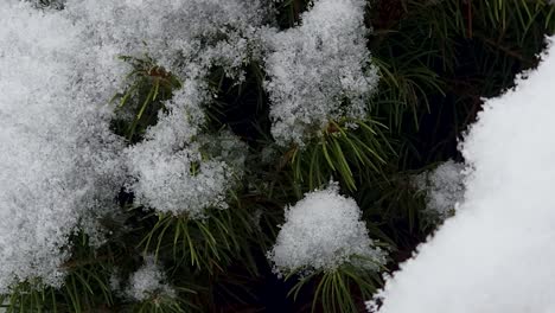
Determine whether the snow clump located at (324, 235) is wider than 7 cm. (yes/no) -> No
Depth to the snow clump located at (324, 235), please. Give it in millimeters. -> Maybe 419 mm.
